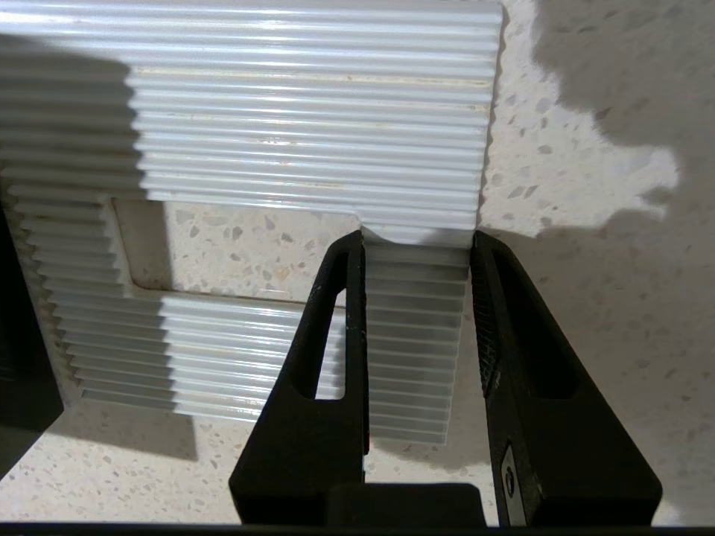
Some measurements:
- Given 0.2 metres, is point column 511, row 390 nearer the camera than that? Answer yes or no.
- yes
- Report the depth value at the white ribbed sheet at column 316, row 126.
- around 0.116 metres
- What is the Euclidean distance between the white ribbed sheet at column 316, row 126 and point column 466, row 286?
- around 0.056 metres
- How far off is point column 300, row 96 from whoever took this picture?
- around 0.113 metres
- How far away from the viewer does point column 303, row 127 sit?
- around 0.117 metres
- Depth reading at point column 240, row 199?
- around 0.128 metres
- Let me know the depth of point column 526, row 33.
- around 0.099 metres
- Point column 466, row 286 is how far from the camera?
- around 0.130 metres
